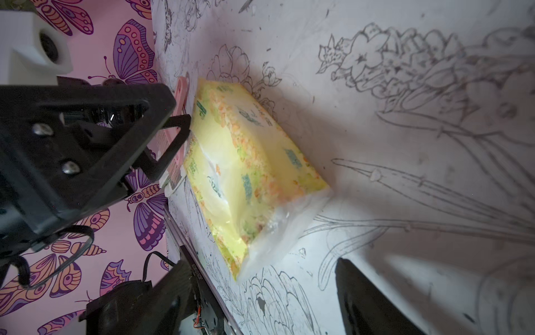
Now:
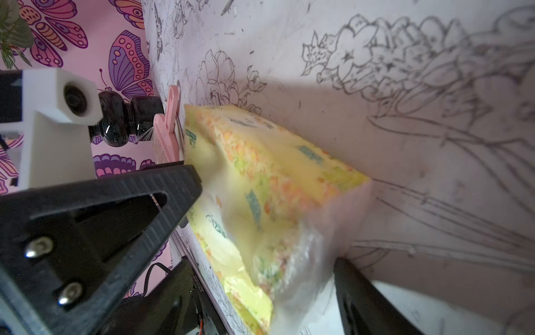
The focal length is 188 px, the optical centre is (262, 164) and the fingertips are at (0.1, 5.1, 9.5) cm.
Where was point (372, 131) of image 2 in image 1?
[379, 124]
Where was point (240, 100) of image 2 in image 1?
[253, 93]
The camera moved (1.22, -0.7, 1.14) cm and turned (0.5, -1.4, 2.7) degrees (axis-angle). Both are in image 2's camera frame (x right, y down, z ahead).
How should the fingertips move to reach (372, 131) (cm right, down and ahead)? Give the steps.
Same point in image 1: (379, 124)
Lens distortion: small, but non-square pixels can throw off triangulation
Depth by eye ~ 7.7 cm
Right of the camera ~ 4.5 cm
Down from the camera ~ -1.2 cm
Offset = (right, down, depth) - fingertips = (4.5, -1.2, 7.7) - (0.1, 5.1, 9.5) = (4.4, -6.3, -1.8) cm
If I closed now, would that point be between the fingertips? no
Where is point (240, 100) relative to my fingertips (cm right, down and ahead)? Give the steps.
Same point in image 1: (253, 93)
Lens distortion: small, but non-square pixels can throw off triangulation
Depth by eye ~ 15.5 cm
Right of the camera ~ -1.9 cm
Down from the camera ~ -4.9 cm
Offset = (right, down, depth) - fingertips = (-1.9, -4.9, 15.5) - (0.1, 5.1, 9.5) = (-2.0, -10.0, 6.0) cm
If I closed now, would that point be between the fingertips? no
